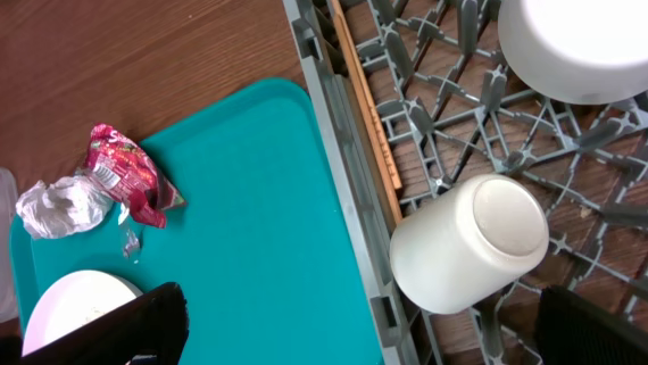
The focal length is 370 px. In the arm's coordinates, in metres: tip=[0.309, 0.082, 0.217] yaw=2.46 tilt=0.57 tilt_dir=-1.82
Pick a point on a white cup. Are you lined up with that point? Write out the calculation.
White cup: pixel (599, 23)
Where the gripper would land: (416, 247)
Gap right in the image ≈ 0.101 m
Gap up in the image ≈ 0.127 m
Image right, in the arm's axes = (cos(yaw), sin(yaw)) = (cos(2.46), sin(2.46)) = (-0.777, 0.630)
Image up, in the arm's axes = (-sin(yaw), cos(yaw)) = (-0.630, -0.777)
Move = gap right × image right + gap up × image up = 0.101 × (-0.777, 0.630) + 0.127 × (-0.630, -0.777) = (-0.158, -0.035) m
Goal = tip + move = (0.309, 0.082) + (-0.158, -0.035) = (0.151, 0.047) m
Length of the move = √((-0.158)² + (-0.035)²) = 0.162 m
Lined up (within 0.02 m)? 0.162 ≥ 0.02, so no
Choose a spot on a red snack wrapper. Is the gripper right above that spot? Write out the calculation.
Red snack wrapper: pixel (122, 171)
Where the gripper would land: (416, 247)
Gap right in the image ≈ -0.312 m
Gap up in the image ≈ 0.056 m
Image right, in the arm's axes = (cos(yaw), sin(yaw)) = (cos(2.46), sin(2.46)) = (-0.777, 0.630)
Image up, in the arm's axes = (-sin(yaw), cos(yaw)) = (-0.630, -0.777)
Move = gap right × image right + gap up × image up = -0.312 × (-0.777, 0.630) + 0.056 × (-0.630, -0.777) = (0.207, -0.240) m
Goal = tip + move = (0.309, 0.082) + (0.207, -0.240) = (0.516, -0.158) m
Length of the move = √(0.207² + (-0.240)²) = 0.317 m
Lined up (within 0.02 m)? 0.317 ≥ 0.02, so no
